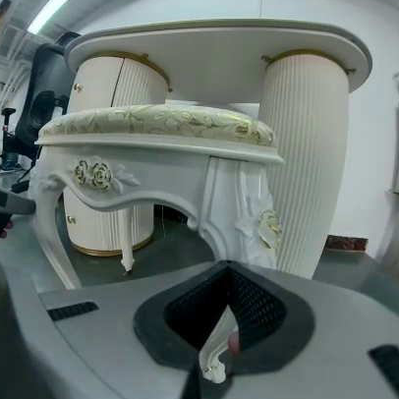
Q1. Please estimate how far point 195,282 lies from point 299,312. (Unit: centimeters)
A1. 5.8 cm

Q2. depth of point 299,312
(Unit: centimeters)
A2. 4.5 cm

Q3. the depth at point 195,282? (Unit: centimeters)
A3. 8.3 cm

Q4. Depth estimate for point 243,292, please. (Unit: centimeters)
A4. 8.6 cm

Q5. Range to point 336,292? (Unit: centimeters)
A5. 5.0 cm

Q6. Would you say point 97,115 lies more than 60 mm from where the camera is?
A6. yep

